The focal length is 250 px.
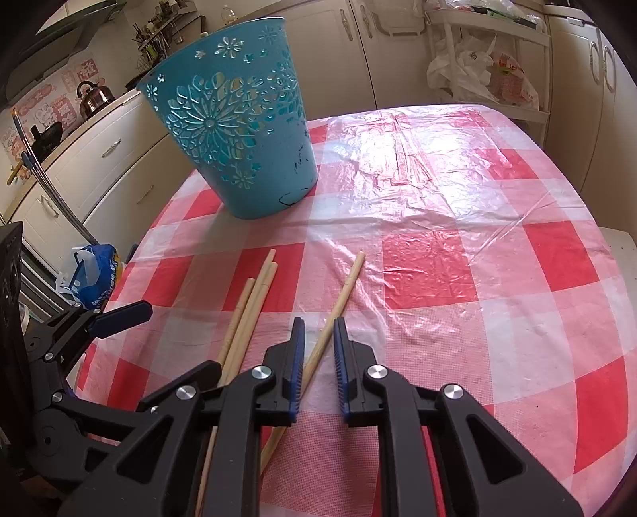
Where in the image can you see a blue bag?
(94, 275)

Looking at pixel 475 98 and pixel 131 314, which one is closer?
pixel 131 314

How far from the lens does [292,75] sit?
0.149 m

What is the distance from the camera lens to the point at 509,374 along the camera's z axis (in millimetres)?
86

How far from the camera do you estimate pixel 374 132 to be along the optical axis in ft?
0.874

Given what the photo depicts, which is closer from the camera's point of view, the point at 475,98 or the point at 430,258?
the point at 430,258

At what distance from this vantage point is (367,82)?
0.739 metres

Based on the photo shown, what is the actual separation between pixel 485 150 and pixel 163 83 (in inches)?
11.47

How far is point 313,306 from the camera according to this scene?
148 mm

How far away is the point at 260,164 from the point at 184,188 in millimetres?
222

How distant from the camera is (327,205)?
0.203m

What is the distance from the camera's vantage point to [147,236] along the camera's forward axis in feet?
0.892

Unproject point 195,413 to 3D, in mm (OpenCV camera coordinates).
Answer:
(-38, 45, 58)

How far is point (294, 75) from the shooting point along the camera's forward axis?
151 millimetres

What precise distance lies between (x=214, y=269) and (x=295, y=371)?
0.140m

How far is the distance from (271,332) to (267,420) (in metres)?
0.080

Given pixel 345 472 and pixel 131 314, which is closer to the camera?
pixel 345 472

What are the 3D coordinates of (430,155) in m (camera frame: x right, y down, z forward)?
(0.110, -0.111, 0.209)
